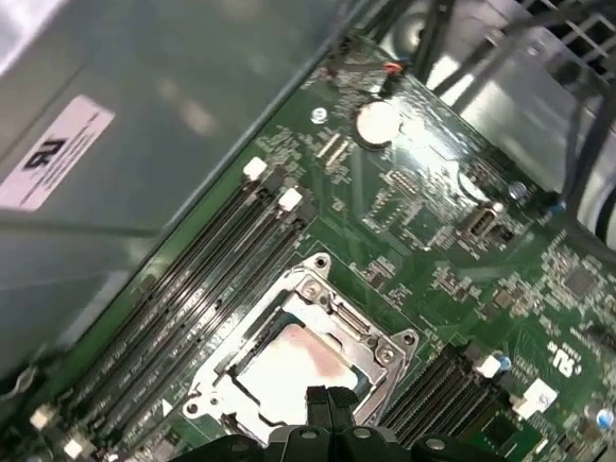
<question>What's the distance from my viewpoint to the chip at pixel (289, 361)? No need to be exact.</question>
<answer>The camera is 19 cm from the chip at pixel (289, 361).</answer>
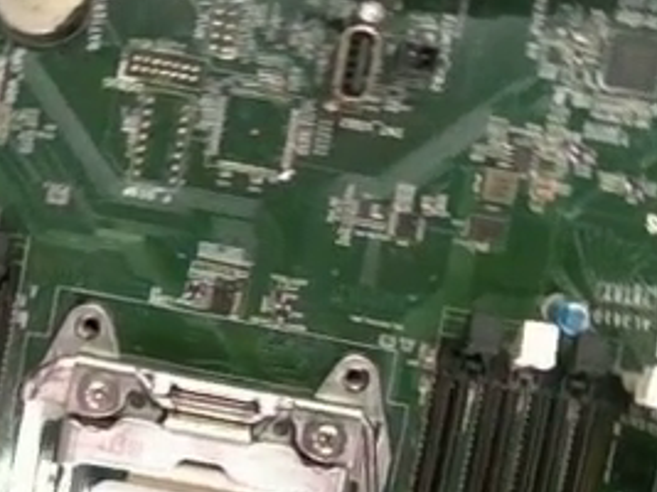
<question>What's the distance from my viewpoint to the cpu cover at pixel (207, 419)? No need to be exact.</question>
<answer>The camera is 19 cm from the cpu cover at pixel (207, 419).</answer>
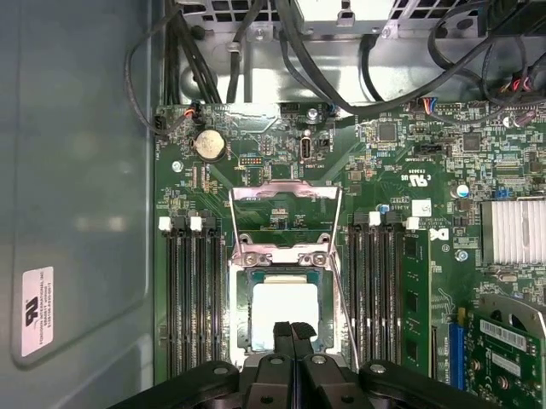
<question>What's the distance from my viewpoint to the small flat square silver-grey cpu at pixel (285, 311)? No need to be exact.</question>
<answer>The camera is 22 cm from the small flat square silver-grey cpu at pixel (285, 311).</answer>
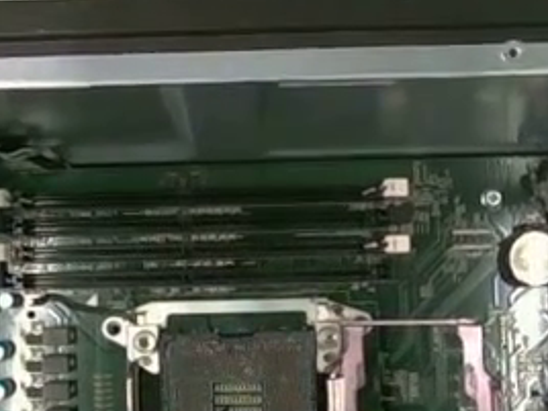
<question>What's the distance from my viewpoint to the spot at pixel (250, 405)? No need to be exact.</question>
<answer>The camera is 30 cm from the spot at pixel (250, 405).</answer>
